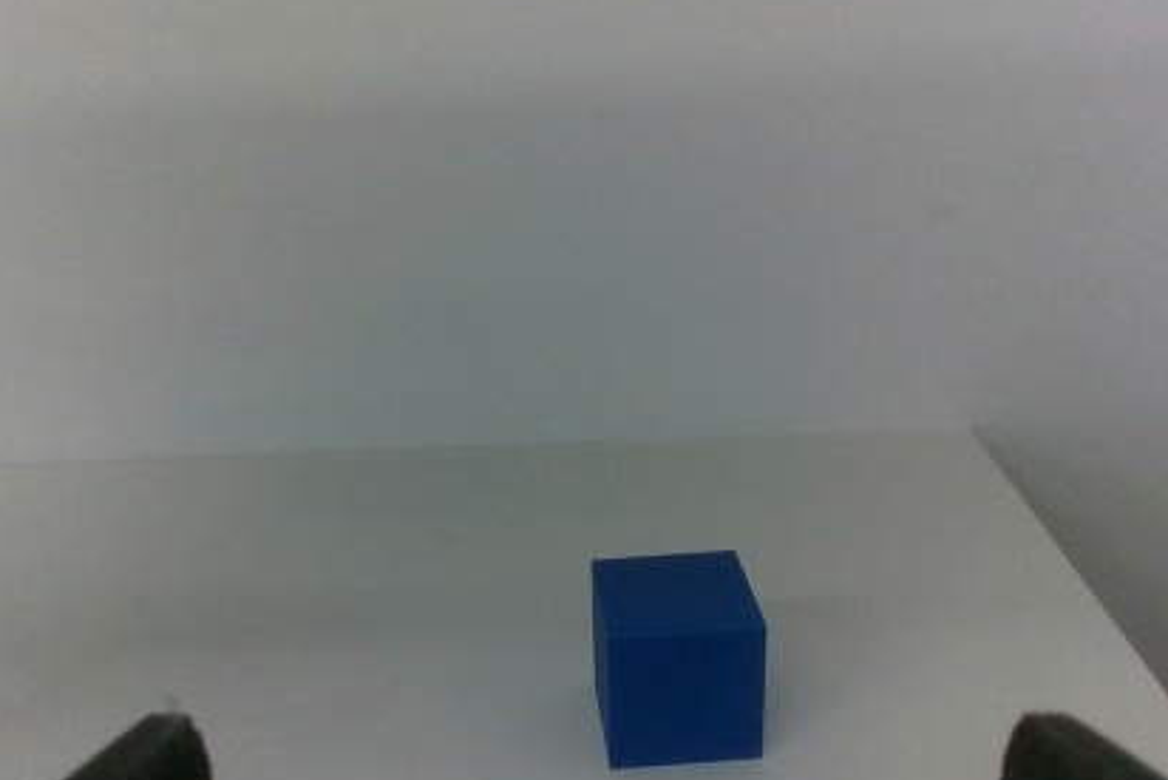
How wide does the small matte dark-blue cube measure (cm)?
Answer: 5.2 cm
